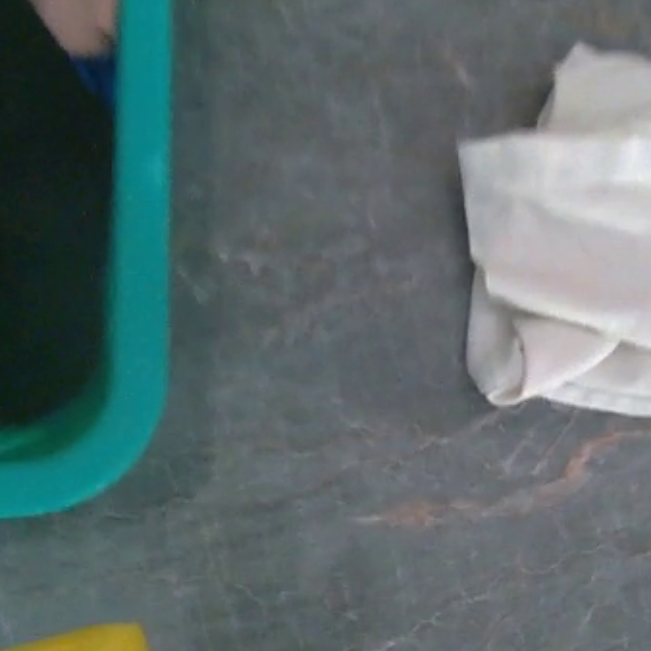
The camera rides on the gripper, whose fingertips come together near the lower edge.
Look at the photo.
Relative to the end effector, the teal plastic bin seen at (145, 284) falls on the left.
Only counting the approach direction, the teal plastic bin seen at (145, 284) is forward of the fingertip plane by 121 millimeters.
